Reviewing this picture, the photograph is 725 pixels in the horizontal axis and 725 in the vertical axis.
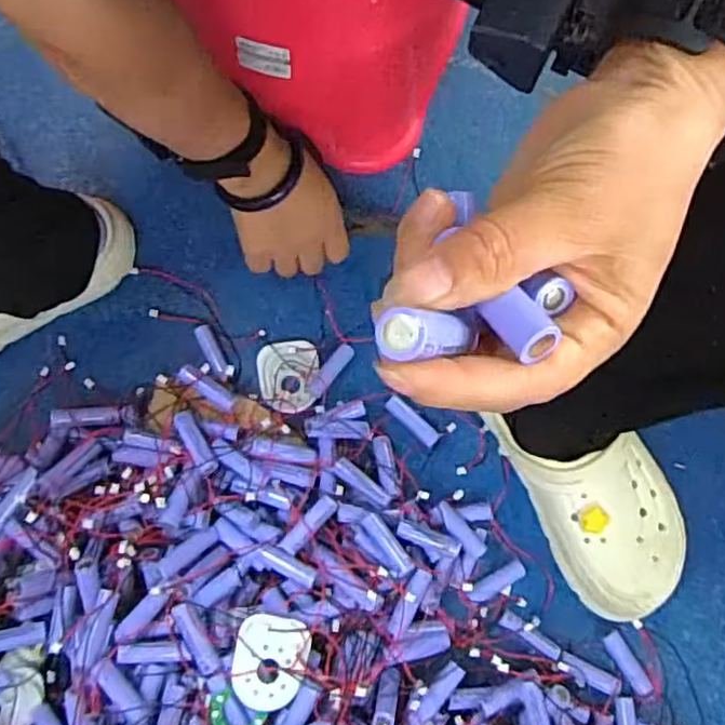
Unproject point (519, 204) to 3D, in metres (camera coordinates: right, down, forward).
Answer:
(0.043, -0.043, 0.190)

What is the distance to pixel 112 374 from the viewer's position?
1.841ft

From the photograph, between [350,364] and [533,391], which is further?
[350,364]

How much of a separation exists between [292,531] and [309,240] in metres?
0.218

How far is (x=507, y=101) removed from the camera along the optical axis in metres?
0.623

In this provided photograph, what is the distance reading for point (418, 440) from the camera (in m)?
0.550

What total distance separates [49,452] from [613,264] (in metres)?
0.463

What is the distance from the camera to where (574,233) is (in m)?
0.193

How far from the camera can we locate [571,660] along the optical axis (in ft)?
1.692

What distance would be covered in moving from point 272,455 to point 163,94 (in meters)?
0.273

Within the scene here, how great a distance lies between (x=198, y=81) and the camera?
37.5 centimetres

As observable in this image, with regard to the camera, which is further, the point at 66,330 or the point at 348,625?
the point at 66,330

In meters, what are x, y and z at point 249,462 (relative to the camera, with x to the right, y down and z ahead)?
(-0.082, 0.073, 0.508)

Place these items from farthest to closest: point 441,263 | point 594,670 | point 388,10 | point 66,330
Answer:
point 66,330 → point 594,670 → point 388,10 → point 441,263

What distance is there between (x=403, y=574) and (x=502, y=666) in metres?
0.097

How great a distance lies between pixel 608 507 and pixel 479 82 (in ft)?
1.262

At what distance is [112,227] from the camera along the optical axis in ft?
1.837

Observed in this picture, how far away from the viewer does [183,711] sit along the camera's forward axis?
463 millimetres

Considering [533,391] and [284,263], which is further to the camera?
[284,263]

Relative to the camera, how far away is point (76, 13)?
11.20 inches

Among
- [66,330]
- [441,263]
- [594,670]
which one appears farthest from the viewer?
[66,330]

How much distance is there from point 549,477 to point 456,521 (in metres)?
0.083

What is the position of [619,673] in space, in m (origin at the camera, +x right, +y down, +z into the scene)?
(0.191, 0.231, 0.515)
